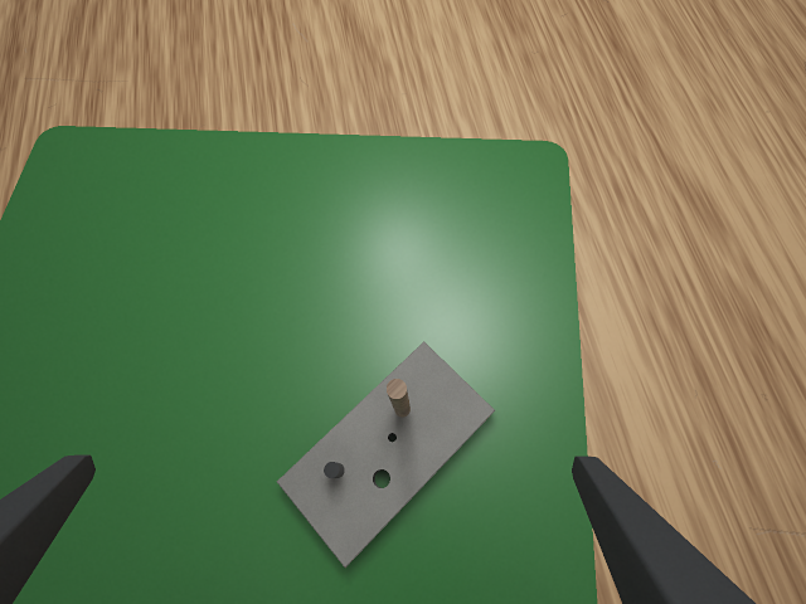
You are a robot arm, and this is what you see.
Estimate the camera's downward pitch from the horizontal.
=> about 69°
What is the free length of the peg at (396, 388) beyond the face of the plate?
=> about 2 inches
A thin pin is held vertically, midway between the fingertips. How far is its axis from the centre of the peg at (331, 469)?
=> about 1 inch
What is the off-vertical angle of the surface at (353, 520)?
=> about 90°
